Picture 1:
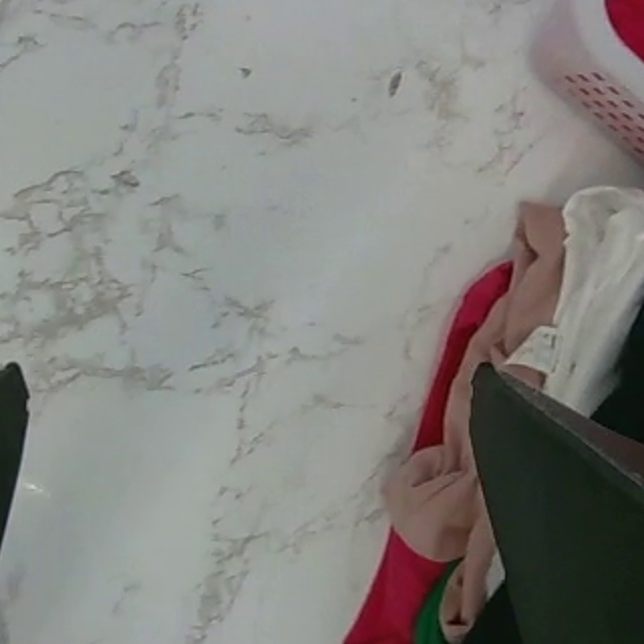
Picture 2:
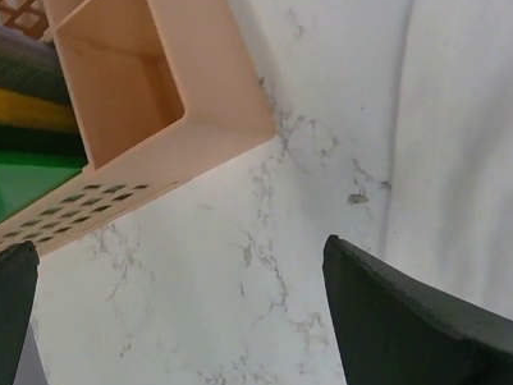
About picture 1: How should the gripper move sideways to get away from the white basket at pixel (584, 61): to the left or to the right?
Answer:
Left.
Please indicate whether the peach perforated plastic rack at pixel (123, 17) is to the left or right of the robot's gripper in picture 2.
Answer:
Left.
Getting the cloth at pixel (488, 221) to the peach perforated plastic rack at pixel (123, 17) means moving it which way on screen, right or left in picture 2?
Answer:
Left.
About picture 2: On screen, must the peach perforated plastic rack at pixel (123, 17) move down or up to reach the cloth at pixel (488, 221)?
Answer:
Down.
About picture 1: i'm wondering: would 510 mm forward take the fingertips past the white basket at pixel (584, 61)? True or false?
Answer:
True.
